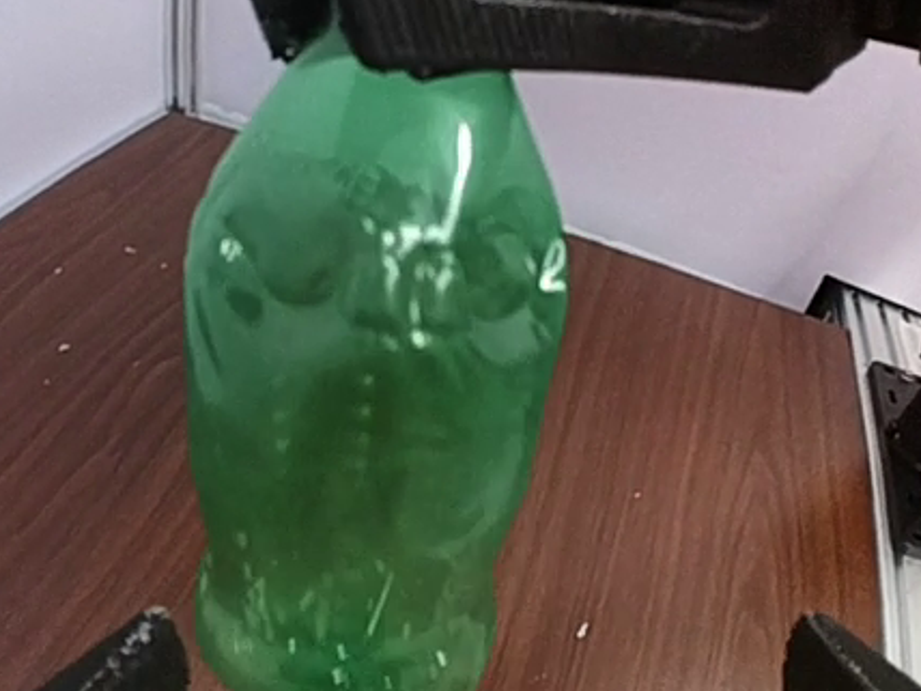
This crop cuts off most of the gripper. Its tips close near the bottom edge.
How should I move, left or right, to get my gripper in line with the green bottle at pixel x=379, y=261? Looks like left.
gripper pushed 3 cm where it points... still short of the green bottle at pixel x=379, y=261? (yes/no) No
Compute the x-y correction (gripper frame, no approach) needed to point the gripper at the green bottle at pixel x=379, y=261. Shift 1.2 cm to the left and 5.5 cm up.
